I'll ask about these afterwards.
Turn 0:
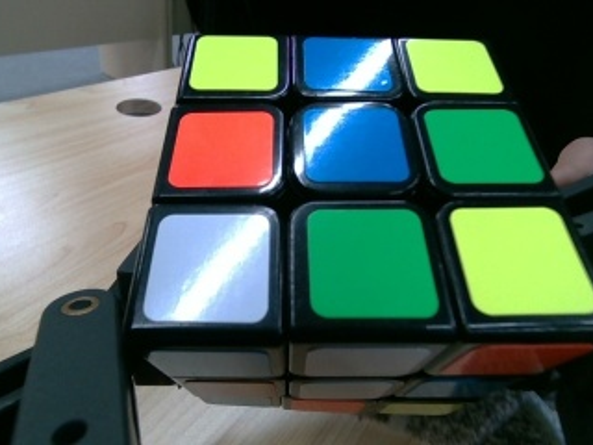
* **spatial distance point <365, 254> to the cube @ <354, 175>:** 0.016m.
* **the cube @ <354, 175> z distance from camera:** 0.073m.
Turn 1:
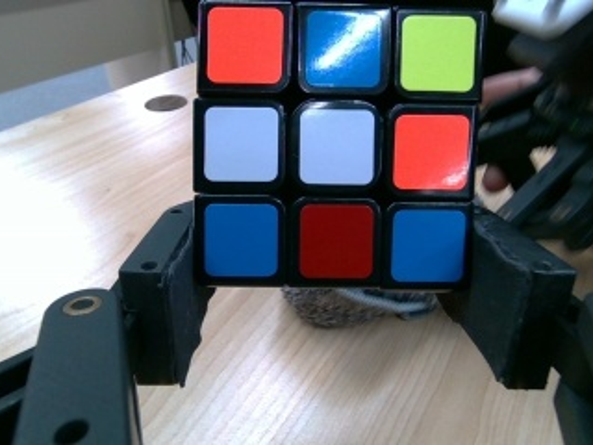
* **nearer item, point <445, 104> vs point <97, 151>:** Point <445, 104>.
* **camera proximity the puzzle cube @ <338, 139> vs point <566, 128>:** The puzzle cube @ <338, 139>.
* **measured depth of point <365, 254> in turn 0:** 0.065m.
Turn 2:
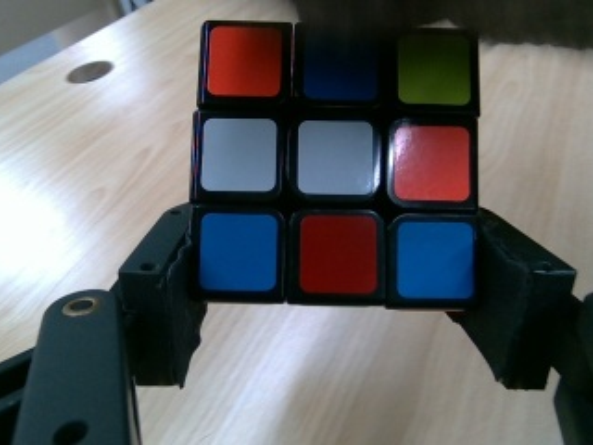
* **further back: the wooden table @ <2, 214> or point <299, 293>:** The wooden table @ <2, 214>.
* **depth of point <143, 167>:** 0.290m.
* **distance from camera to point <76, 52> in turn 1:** 1.474m.
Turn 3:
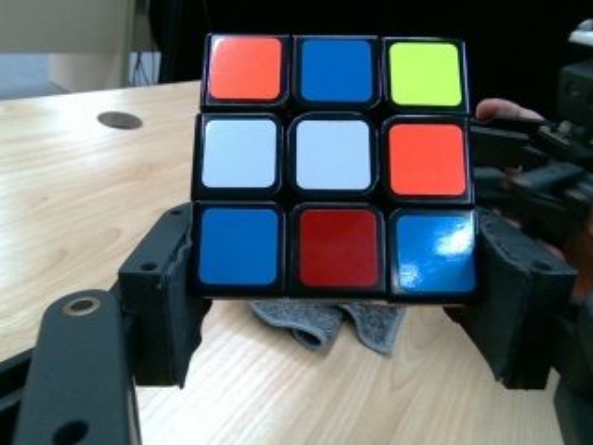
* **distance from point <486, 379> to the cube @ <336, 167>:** 0.262m.
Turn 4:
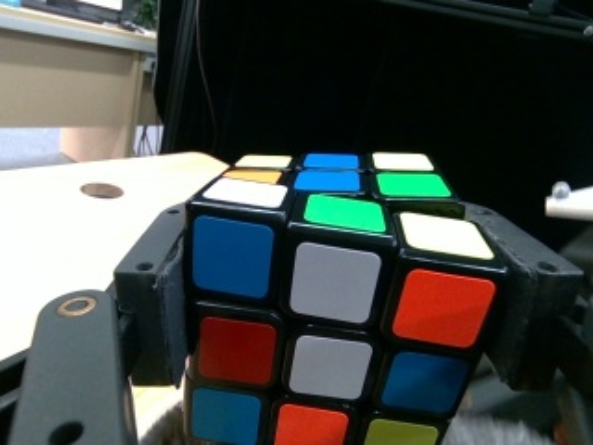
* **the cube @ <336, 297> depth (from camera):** 0.082m.
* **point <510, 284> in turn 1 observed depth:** 0.074m.
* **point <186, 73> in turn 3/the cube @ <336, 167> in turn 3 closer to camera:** The cube @ <336, 167> in turn 3.
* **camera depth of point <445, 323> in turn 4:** 0.081m.
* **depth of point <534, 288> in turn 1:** 0.070m.
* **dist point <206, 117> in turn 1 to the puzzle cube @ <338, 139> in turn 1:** 0.028m.
